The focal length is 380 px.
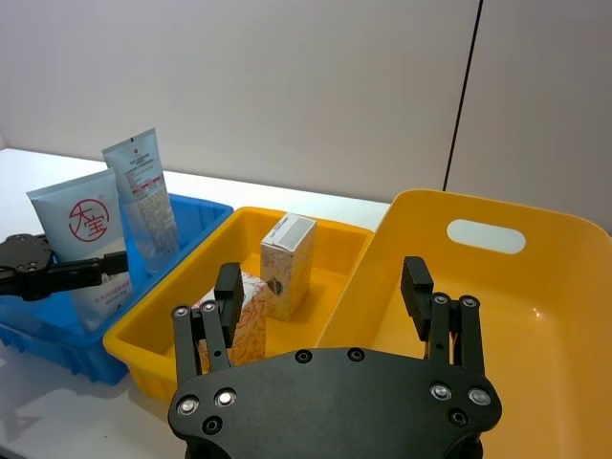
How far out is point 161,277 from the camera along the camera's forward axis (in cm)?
37.1

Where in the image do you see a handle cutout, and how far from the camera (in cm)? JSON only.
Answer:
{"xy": [486, 236], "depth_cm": 54.6}

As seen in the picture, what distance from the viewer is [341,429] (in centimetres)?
10.0

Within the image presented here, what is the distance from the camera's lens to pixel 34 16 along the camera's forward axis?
645 mm

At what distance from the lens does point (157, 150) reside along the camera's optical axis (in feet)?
1.310

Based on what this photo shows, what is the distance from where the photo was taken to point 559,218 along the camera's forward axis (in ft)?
1.208

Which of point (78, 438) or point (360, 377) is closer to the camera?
point (360, 377)

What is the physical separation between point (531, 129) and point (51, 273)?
0.559 m

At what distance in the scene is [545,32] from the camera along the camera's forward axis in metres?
0.436

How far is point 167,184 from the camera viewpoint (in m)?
0.699

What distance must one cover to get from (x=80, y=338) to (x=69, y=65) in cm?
59.0

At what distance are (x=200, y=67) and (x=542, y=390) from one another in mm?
620

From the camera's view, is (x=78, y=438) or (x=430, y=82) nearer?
(x=78, y=438)

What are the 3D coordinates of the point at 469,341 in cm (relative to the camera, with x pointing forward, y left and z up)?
(14.1, -6.1, -4.3)

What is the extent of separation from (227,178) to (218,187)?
3.5cm

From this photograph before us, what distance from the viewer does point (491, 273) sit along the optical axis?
433 mm

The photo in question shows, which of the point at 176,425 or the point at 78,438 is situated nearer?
the point at 176,425

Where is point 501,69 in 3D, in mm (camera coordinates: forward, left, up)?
(472, -246, 202)
